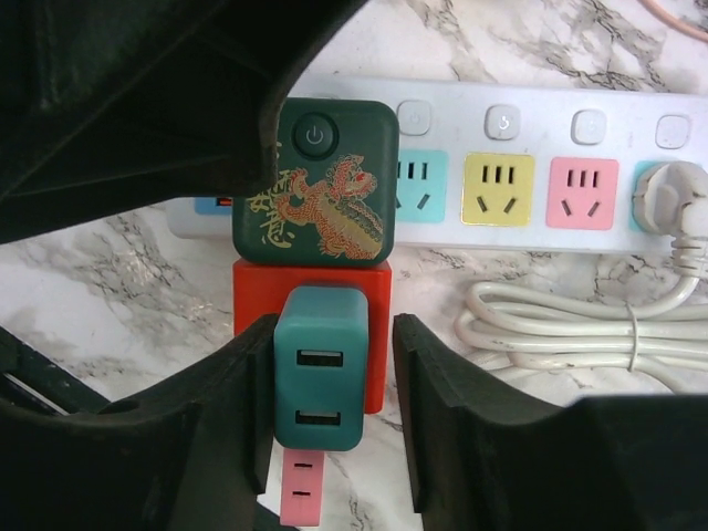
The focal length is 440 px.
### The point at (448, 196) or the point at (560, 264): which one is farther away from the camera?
point at (560, 264)

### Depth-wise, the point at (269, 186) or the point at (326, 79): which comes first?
point at (269, 186)

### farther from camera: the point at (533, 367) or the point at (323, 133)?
point at (533, 367)

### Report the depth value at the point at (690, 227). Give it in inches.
7.3

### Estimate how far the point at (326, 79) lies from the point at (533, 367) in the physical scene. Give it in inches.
6.4

